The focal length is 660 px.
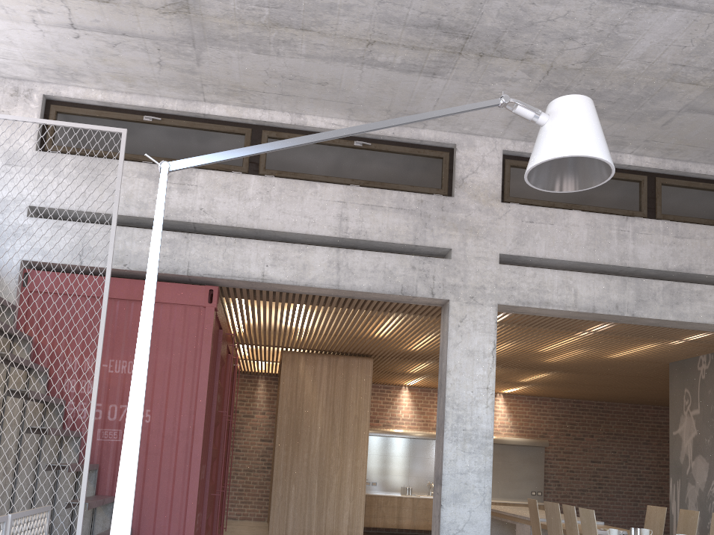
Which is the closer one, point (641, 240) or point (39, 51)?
point (39, 51)

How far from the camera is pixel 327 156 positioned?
7338mm

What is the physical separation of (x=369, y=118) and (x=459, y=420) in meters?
3.34

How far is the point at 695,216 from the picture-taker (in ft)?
25.5

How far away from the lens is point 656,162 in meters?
7.74

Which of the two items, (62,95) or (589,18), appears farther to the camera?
(62,95)

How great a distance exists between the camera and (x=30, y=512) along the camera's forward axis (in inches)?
177

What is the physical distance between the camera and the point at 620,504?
14.5 meters

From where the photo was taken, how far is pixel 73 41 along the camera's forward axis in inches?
250

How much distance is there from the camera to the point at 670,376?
974 cm

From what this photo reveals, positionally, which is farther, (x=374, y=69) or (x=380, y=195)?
(x=380, y=195)

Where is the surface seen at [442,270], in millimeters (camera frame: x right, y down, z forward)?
(902, 34, 7044)

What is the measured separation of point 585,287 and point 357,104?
311 centimetres

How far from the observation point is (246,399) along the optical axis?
1403 centimetres

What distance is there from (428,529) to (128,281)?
882cm

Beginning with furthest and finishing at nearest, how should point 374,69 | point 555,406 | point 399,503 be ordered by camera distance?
point 555,406
point 399,503
point 374,69

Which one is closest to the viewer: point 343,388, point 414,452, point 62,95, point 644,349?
point 62,95

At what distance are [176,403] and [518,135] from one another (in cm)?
464

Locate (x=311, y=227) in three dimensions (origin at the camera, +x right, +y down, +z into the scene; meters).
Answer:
(-0.48, -0.41, 6.98)

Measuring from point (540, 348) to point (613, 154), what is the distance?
114 inches

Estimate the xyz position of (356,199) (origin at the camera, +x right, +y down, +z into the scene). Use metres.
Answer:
(-0.01, -0.71, 7.14)

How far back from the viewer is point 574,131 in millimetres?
3401

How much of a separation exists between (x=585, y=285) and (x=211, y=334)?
4033 mm
